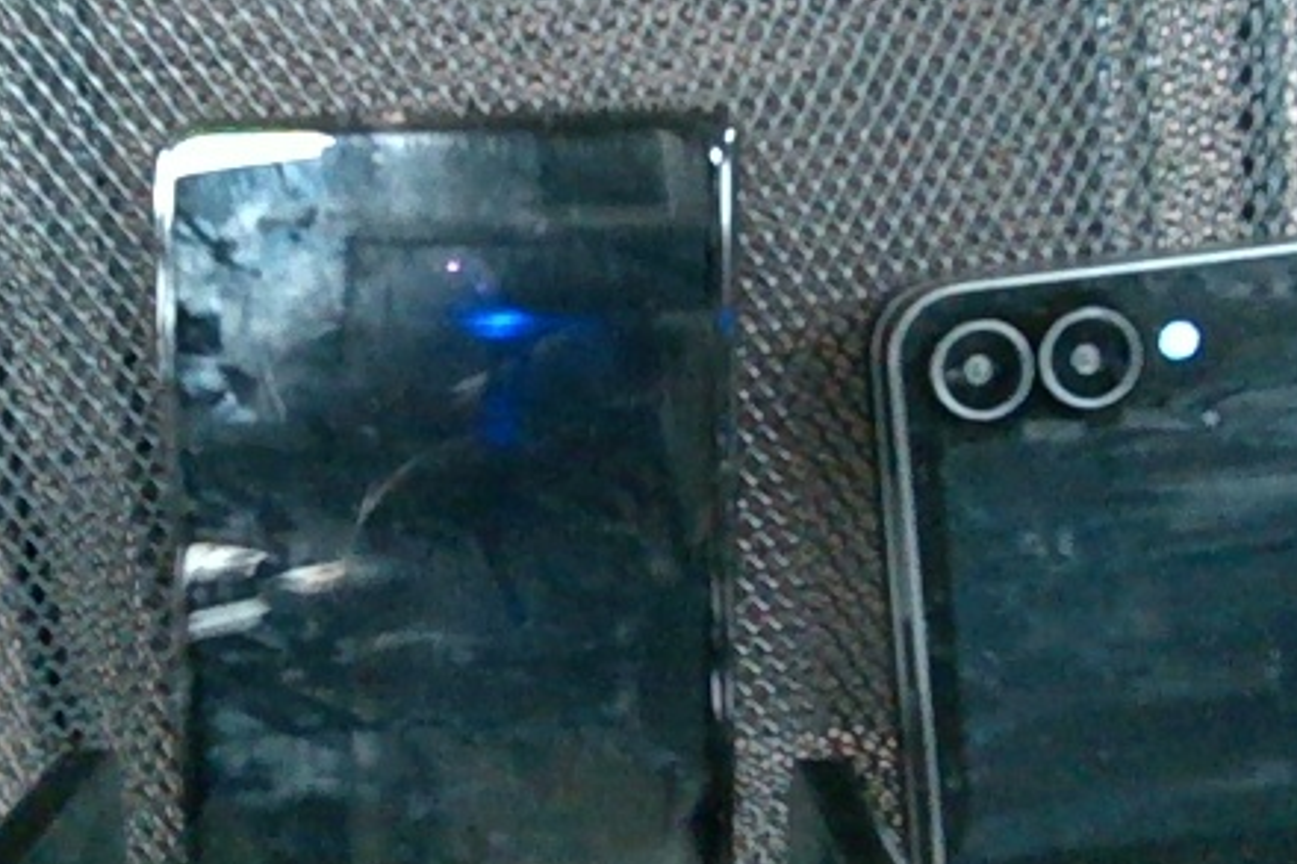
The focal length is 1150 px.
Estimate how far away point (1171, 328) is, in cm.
13.8
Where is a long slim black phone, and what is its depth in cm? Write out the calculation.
Location: (443, 632)
Edges: (175, 592), (729, 592)
Apparent size = 729 - 175 = 554 px
True size ≈ 6.8 cm
Depth = focal length * true size / apparent size = 1150 * 6.8 / 554 = 14.1 cm
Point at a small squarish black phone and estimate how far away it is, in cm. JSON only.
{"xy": [1198, 573], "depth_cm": 14.1}
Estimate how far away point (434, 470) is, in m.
0.139
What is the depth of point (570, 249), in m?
0.136
